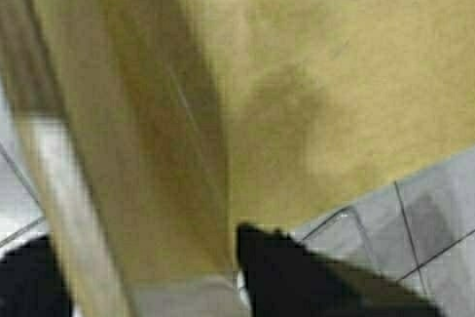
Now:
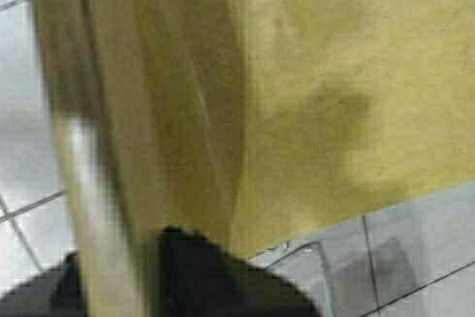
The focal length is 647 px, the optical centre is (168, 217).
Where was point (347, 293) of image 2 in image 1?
[386, 254]
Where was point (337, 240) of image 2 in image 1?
[370, 202]
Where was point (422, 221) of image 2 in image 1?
[452, 173]
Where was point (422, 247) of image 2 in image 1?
[455, 199]
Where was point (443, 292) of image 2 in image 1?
out of view
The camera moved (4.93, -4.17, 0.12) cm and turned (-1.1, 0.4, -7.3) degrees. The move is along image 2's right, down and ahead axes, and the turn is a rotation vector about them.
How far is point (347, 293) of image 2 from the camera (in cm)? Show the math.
Same point in image 1: (386, 254)
Lens distortion: small
Without the rotation = (386, 254) rotated by (1.1, -0.4, 7.3) degrees = (375, 269)
Disparity in x = 375 - 347 = 28 px
Pixels from centre = 375 - 168 = 207 px
Depth = (focal length · move right - pixels from centre · move ahead) / disparity = (647 · 4.93 - 207 · 0.12) / 28 = (3189.71 - 24.84) / 28 = 3164.87 / 28 = 113.0 cm
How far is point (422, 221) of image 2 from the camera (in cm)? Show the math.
Same point in image 1: (452, 173)
Lens distortion: small
Without the rotation = (452, 173) rotated by (1.1, -0.4, 7.3) degrees = (451, 197)
Disparity in x = 451 - 422 = 29 px
Pixels from centre = 451 - 168 = 283 px
Depth = (focal length · move right - pixels from centre · move ahead) / disparity = (647 · 4.93 - 283 · 0.12) / 29 = (3189.71 - 33.96) / 29 = 3155.75 / 29 = 108.8 cm
